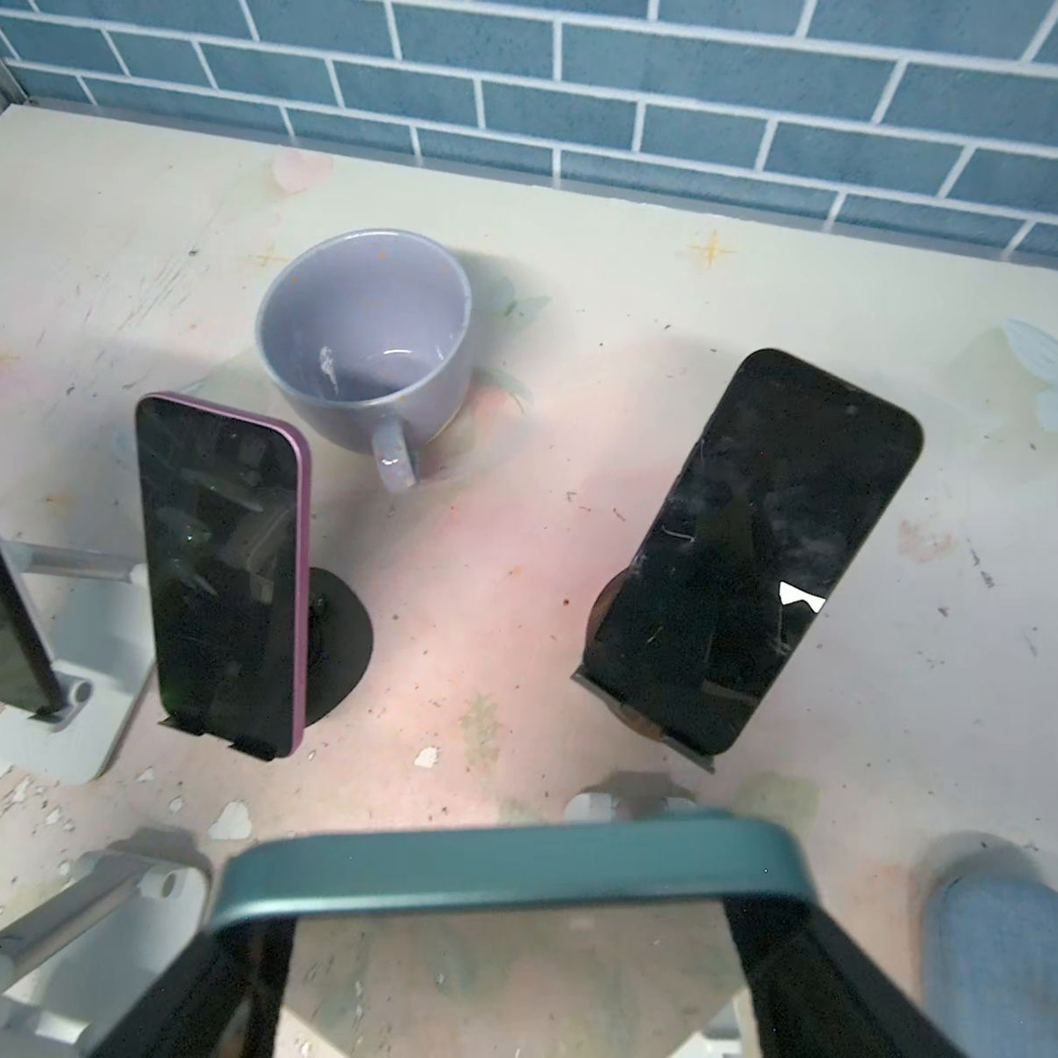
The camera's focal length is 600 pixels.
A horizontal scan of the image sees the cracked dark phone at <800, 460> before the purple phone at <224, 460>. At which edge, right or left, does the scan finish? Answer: left
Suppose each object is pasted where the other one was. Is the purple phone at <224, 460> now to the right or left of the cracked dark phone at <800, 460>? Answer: right
